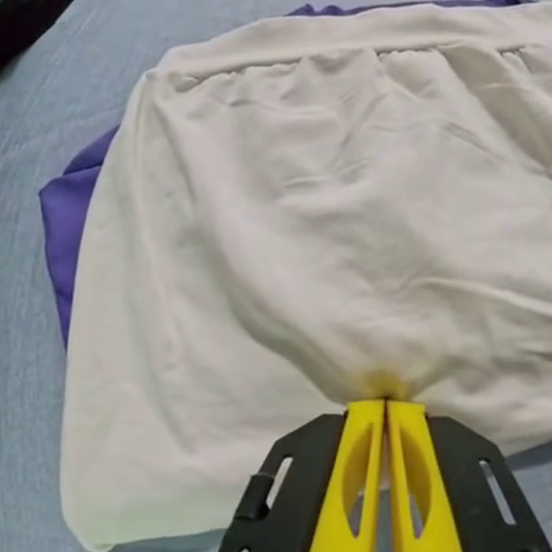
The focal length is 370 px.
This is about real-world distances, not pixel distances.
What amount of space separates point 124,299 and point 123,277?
1.2 cm

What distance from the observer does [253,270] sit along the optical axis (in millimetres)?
176

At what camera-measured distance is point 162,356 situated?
0.18 metres

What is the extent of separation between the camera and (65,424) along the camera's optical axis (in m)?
0.17

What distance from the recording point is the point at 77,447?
0.16 meters

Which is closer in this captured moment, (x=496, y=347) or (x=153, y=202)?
(x=496, y=347)

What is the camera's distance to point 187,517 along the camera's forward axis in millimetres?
145

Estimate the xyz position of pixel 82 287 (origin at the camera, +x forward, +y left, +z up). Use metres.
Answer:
(0.198, 0.106, 0.001)

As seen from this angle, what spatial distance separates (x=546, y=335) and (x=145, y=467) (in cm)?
19.5

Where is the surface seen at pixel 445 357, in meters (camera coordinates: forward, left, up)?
(0.142, -0.070, -0.032)

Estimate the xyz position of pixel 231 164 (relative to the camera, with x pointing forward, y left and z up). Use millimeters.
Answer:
(210, 26, 62)

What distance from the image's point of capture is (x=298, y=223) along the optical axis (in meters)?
0.19

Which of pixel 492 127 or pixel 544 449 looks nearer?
pixel 544 449

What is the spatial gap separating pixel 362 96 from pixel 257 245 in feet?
0.36

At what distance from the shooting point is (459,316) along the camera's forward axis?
0.476ft

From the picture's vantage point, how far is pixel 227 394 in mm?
167

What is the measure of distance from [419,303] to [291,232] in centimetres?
7.0

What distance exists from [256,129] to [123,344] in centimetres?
13.4

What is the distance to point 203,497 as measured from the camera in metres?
0.15

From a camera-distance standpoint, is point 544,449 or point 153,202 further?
point 153,202

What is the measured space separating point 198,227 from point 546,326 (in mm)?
173
